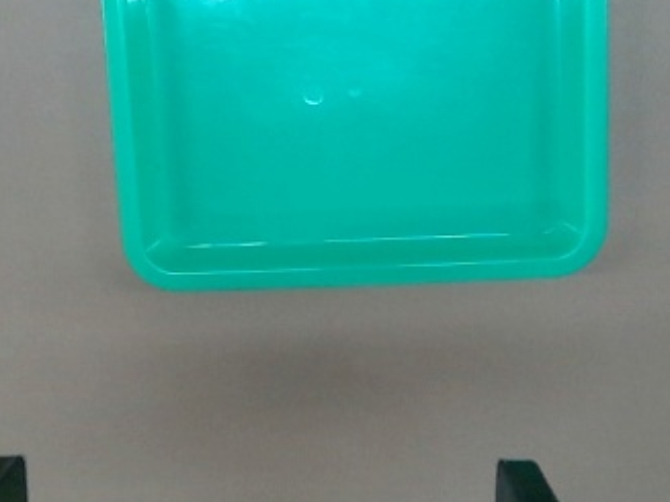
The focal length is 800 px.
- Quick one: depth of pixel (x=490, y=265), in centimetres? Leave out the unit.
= 55.0
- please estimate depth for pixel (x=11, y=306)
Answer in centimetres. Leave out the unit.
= 59.4
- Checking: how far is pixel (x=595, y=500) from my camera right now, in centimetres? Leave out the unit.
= 62.4
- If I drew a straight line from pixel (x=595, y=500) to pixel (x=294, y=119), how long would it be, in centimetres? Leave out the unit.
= 36.7
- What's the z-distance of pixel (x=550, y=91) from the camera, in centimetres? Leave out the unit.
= 54.8
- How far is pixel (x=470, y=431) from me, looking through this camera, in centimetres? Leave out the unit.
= 61.2
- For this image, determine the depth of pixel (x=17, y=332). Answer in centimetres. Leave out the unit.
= 59.9
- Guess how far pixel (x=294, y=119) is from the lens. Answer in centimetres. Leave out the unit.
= 55.5
